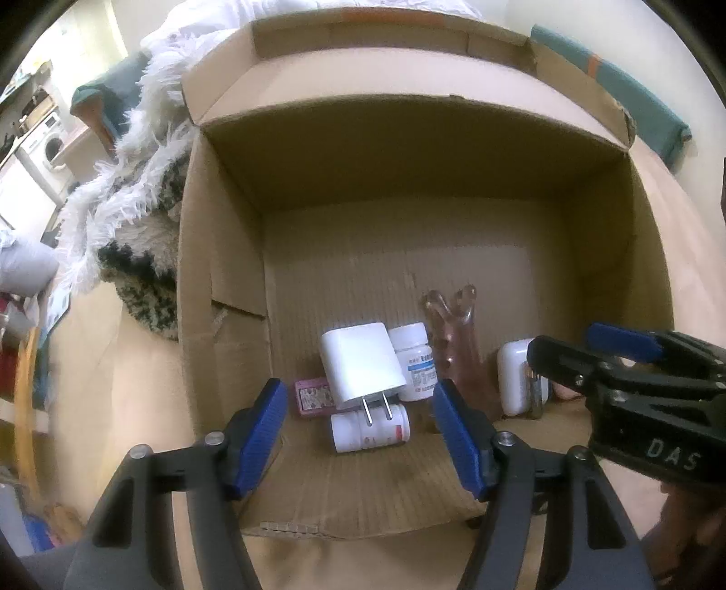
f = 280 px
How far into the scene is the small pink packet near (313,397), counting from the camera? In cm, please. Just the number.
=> 16.8
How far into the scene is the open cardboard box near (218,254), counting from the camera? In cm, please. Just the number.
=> 11.9
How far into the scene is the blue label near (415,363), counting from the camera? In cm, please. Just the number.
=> 16.3
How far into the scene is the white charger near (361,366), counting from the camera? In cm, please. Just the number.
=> 14.9
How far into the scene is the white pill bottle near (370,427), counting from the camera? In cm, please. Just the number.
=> 15.6
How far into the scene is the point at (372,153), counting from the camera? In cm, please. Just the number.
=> 14.0
